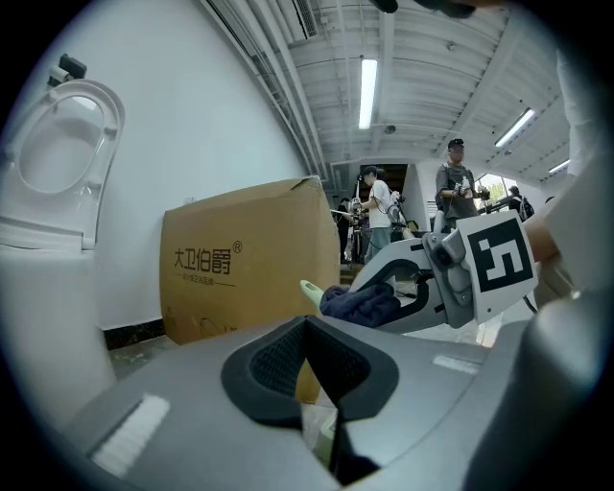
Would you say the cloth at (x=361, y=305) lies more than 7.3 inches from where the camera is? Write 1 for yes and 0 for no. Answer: 0
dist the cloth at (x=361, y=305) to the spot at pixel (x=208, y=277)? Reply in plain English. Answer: The direct distance between the cloth at (x=361, y=305) and the spot at pixel (x=208, y=277) works out to 17.8 inches.
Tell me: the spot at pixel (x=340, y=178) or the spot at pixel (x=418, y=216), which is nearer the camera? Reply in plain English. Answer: Comparing the spot at pixel (x=340, y=178) with the spot at pixel (x=418, y=216), the nearer to the camera is the spot at pixel (x=418, y=216).
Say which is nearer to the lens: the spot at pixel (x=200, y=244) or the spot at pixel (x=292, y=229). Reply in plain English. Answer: Comparing the spot at pixel (x=200, y=244) with the spot at pixel (x=292, y=229), the nearer to the camera is the spot at pixel (x=292, y=229).
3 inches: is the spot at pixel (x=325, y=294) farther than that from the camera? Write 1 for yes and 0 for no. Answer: 1
